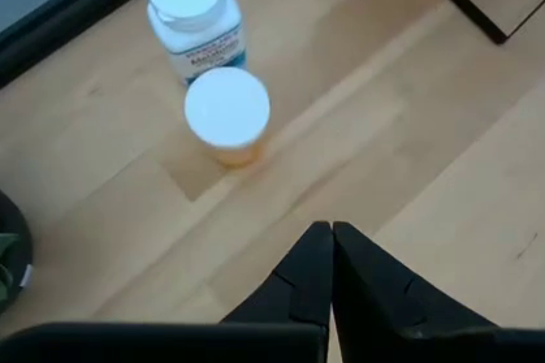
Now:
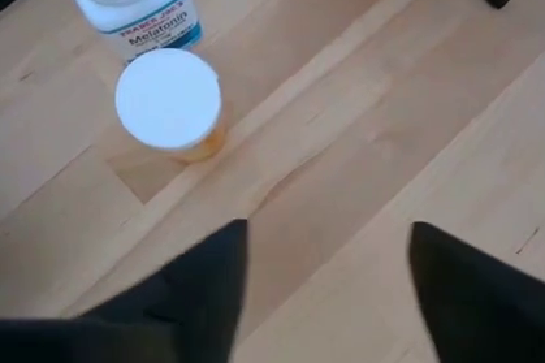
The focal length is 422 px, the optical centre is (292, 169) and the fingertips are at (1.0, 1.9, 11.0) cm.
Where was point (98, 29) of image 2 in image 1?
[169, 50]
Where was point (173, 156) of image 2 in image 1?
[222, 159]
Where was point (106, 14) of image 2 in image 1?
[177, 39]
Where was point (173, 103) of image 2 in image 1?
[233, 110]
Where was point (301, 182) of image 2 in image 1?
[328, 187]
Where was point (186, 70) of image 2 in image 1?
[243, 84]
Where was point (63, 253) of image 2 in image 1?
[120, 240]
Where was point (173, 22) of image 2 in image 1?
[227, 48]
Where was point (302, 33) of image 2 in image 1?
[332, 60]
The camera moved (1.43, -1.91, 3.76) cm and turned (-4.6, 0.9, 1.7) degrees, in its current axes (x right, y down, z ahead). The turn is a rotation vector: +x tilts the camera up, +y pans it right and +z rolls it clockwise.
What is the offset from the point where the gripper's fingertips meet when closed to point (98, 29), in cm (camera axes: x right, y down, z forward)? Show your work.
Same point in image 1: (169, 50)
Lens distortion: small
Corrected for the turn = (169, 50) rotated by (4.6, -0.9, -1.7) degrees = (154, 16)
Shift in x = 154 − 98 = 56 px
Pixels from centre = 154 − 292 = -138 px
Depth = (focal length × move right − pixels from centre × move ahead) ÷ shift = (422 × 1.43 − (-138) × 3.76) ÷ 56 = (603.46 − (-518.88)) ÷ 56 = 1122.34 ÷ 56 = 20.0 cm
Right of the camera = (x − centre x) × depth ÷ focal length = (98 − 292) × 20.0 ÷ 422 = -9.2 cm
Down from the camera = (y − centre y) × depth ÷ focal length = (29 − 169) × 20.0 ÷ 422 = -6.6 cm
Offset = (right, down, depth) − fingertips = (-9.2, -6.6, 20.0) − (1.0, 1.9, 11.0) = (-10.2, -8.5, 9.0) cm
If I closed now, would that point be between the fingertips? no
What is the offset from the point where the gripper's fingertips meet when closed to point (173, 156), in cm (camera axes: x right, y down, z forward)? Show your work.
Same point in image 1: (222, 159)
Lens distortion: small
Corrected for the turn = (222, 159) rotated by (4.6, -0.9, -1.7) degrees = (214, 127)
Shift in x = 214 − 173 = 41 px
Pixels from centre = 214 − 292 = -78 px
Depth = (focal length × move right − pixels from centre × move ahead) ÷ shift = (422 × 1.43 − (-78) × 3.76) ÷ 41 = (603.46 − (-293.28)) ÷ 41 = 896.74 ÷ 41 = 21.9 cm
Right of the camera = (x − centre x) × depth ÷ focal length = (173 − 292) × 21.9 ÷ 422 = -6.2 cm
Down from the camera = (y − centre y) × depth ÷ focal length = (156 − 169) × 21.9 ÷ 422 = -0.7 cm
Offset = (right, down, depth) − fingertips = (-6.2, -0.7, 21.9) − (1.0, 1.9, 11.0) = (-7.2, -2.6, 10.9) cm
If I closed now, would that point be between the fingertips? no
